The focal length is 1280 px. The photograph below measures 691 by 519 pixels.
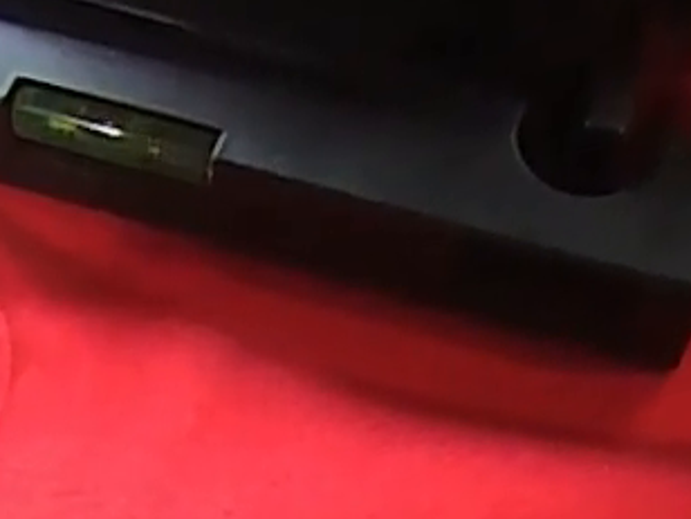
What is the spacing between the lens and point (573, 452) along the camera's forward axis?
0.198 meters

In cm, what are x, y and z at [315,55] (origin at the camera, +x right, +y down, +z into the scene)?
(-0.5, -3.4, 21.4)

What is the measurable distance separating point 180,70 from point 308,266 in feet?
0.128

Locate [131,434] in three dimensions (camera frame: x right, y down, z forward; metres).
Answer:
(-0.034, 0.028, 0.200)

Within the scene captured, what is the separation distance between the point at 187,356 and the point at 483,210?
54 mm

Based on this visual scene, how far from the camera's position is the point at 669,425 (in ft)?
0.660

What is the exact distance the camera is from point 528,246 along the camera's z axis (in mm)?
196

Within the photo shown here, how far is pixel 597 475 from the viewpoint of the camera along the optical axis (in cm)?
19.6

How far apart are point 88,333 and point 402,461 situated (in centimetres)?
5.8

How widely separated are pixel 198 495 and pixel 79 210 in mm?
61

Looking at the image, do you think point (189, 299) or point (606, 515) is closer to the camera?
point (606, 515)

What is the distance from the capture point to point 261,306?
0.214 m

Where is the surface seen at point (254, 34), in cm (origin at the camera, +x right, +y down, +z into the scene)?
(-1.5, -3.7, 21.4)

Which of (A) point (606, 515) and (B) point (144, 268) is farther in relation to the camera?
(B) point (144, 268)

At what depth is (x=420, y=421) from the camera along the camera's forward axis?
0.660 ft

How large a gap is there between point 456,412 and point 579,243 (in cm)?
3.2

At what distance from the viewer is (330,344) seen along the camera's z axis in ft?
0.687

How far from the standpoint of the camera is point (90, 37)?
0.219 metres

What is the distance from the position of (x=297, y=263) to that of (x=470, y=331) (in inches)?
1.23

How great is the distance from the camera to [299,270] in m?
0.217

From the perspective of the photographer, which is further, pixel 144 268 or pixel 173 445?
pixel 144 268
